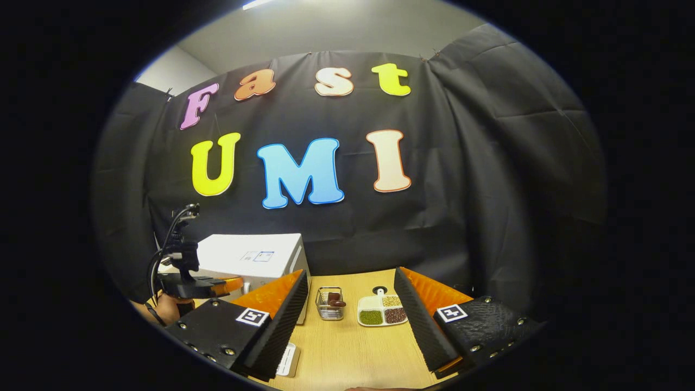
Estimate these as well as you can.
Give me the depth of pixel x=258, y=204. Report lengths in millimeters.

681 millimeters.

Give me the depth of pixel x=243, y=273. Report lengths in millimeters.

319 millimeters.

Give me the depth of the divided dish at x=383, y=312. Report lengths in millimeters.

414 millimeters.

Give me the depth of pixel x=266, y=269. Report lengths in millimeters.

352 millimeters.

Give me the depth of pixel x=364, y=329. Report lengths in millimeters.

359 millimeters.

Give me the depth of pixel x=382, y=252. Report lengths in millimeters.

719 millimeters.

